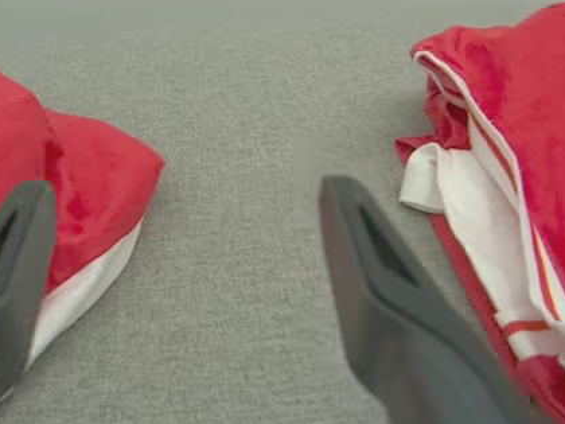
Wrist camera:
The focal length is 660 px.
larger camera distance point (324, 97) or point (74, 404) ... point (324, 97)
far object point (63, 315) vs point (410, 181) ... point (410, 181)
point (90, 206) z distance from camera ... 25cm
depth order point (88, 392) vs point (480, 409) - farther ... point (88, 392)
